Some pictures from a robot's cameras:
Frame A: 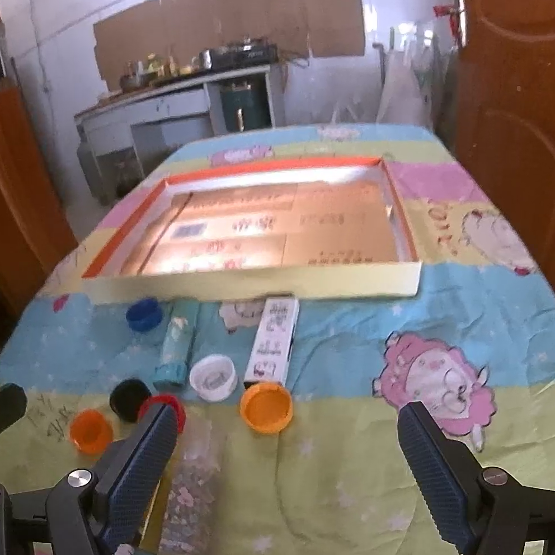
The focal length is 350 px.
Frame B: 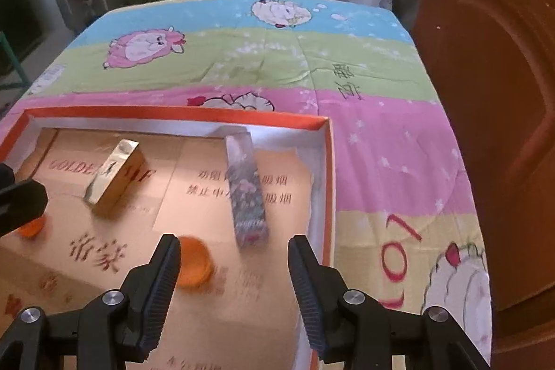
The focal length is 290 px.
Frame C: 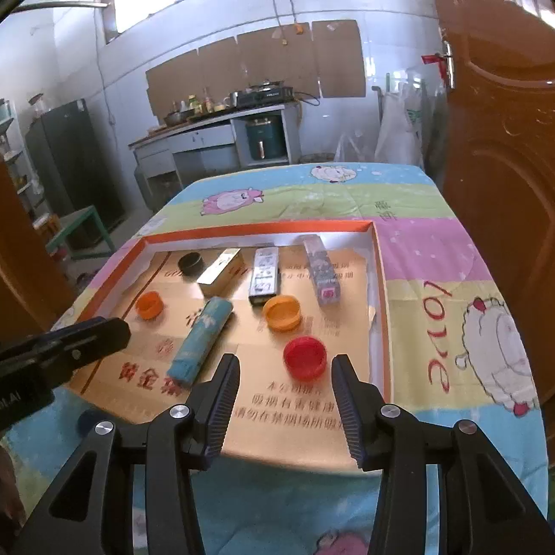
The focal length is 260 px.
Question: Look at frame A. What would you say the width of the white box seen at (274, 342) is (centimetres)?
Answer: 2.6 centimetres

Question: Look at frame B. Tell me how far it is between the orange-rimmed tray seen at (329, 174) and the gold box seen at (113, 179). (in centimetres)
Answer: 14.7 centimetres

